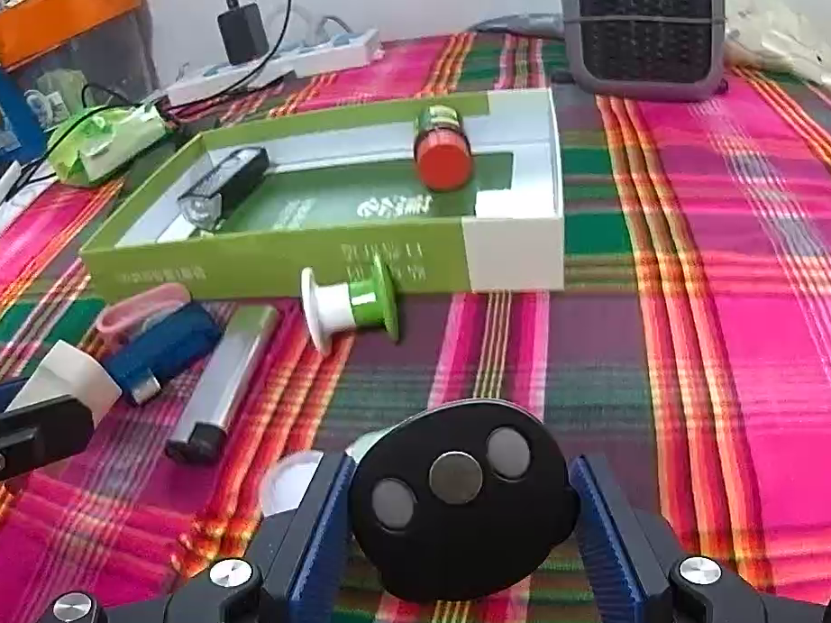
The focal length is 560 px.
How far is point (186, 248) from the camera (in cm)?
22.3
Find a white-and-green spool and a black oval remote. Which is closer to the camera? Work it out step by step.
White-and-green spool: at (351, 307), depth ≈ 19.7 cm
Black oval remote: at (459, 510), depth ≈ 10.7 cm
Comparison: 10.7 < 19.7
Closer: black oval remote
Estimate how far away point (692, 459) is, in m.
0.154
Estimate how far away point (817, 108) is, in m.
0.347
